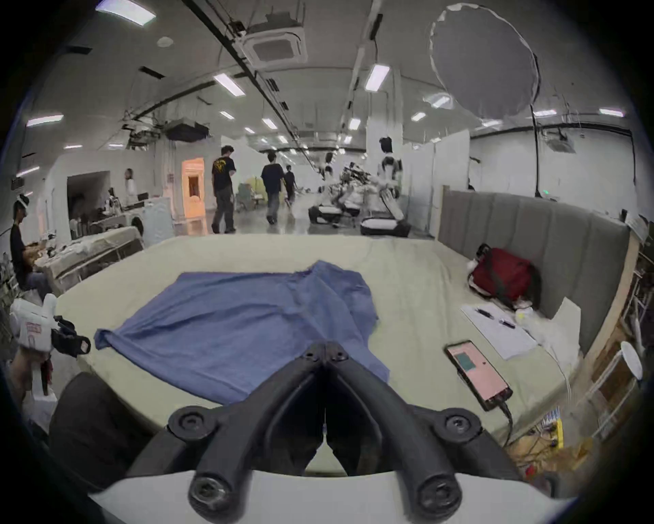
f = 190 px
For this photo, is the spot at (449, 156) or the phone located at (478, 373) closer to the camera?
phone located at (478, 373)

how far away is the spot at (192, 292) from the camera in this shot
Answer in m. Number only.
0.49

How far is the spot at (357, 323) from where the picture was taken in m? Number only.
0.40

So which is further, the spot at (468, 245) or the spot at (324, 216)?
spot at (324, 216)

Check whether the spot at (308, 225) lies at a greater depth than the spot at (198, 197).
no

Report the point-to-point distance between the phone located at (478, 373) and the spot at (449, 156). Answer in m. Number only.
3.21

